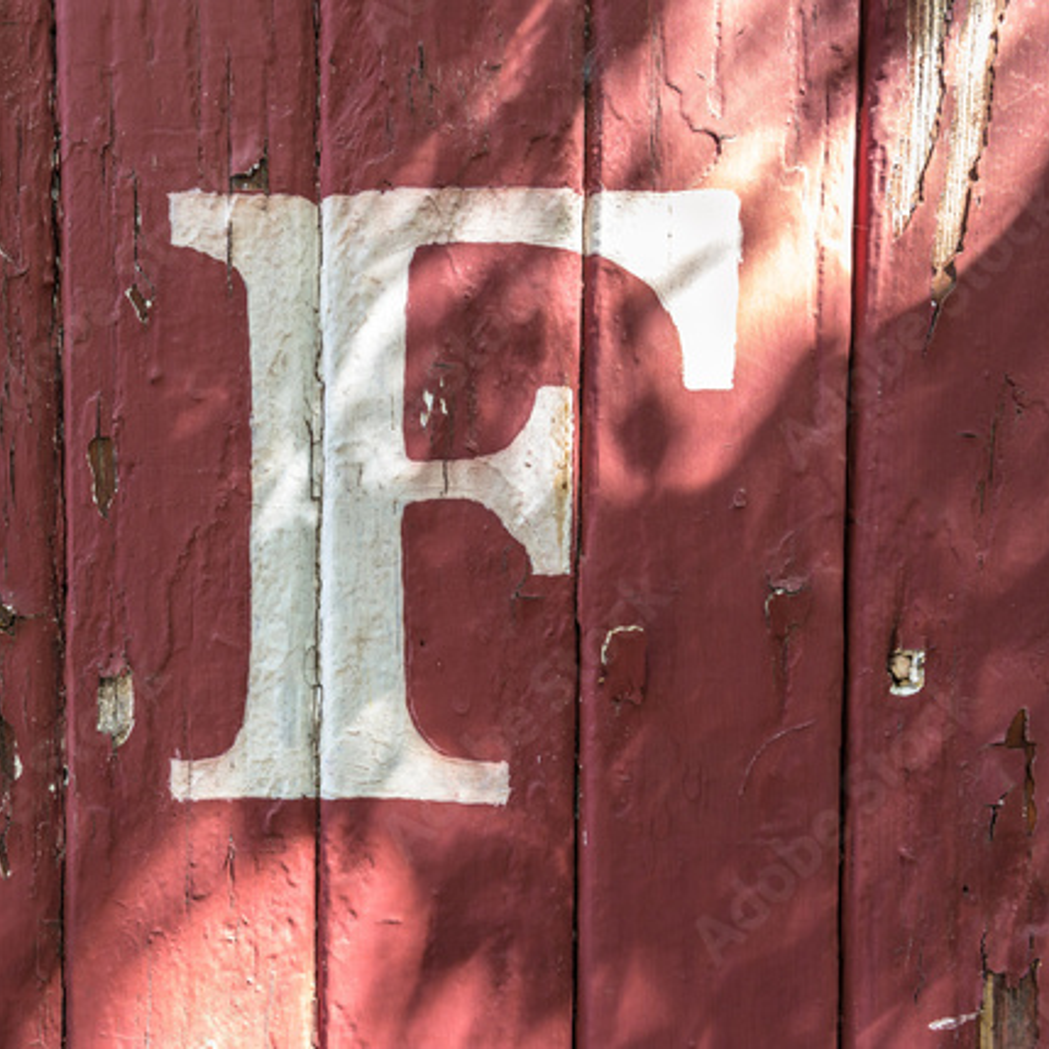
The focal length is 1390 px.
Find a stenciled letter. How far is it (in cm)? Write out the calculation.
Position in the image: (377, 453)
Edges: (250, 795), (519, 189)
Size in the image = √((519 − 250)² + (795 − 189)²) = 663 px
Physical size ≈ 23.2 cm
Depth = focal length × physical size ÷ size in the image = 1390 × 23.2 ÷ 663 = 48.6 cm
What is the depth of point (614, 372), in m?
0.486
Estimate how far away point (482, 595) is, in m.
0.490
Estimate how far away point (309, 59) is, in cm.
48.4
